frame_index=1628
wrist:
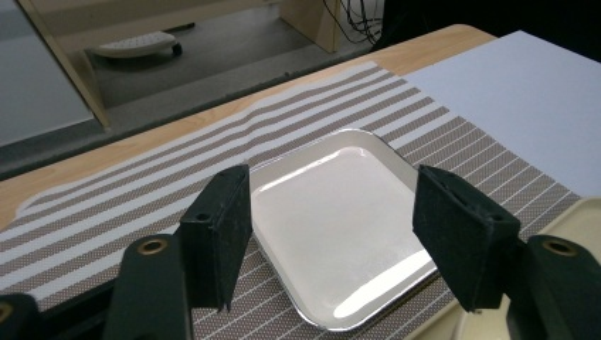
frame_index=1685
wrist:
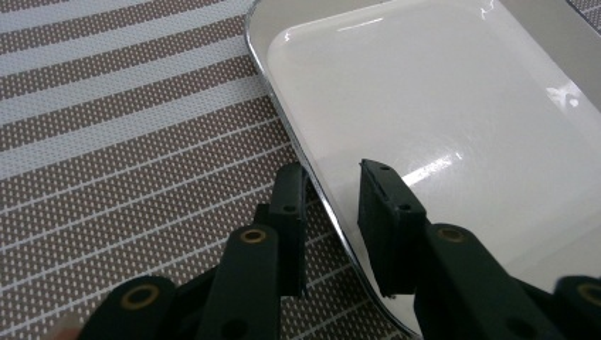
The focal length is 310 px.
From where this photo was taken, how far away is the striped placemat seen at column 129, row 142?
Approximately 11.5 centimeters.
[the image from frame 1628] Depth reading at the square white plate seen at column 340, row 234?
Estimated at 24.9 centimeters.
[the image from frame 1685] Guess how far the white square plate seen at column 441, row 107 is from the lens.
Approximately 13.5 centimeters.
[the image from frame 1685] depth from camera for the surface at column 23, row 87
Close to 12.0 centimeters.
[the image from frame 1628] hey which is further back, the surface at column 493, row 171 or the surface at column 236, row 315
The surface at column 493, row 171 sits farther back.
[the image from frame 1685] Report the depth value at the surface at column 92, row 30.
Around 13.4 centimeters.
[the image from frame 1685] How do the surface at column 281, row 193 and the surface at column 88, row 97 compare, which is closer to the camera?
Pretty sure it's the surface at column 281, row 193.
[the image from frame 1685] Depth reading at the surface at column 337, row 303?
10.0 centimeters, roughly.
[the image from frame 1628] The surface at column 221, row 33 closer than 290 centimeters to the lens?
Yep
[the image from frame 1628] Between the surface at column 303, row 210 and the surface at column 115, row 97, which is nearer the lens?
Going with the surface at column 303, row 210.
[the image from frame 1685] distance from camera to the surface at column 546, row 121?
I'd say 13.7 centimeters.
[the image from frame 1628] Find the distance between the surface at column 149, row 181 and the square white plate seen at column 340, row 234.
approx 18.4 centimeters
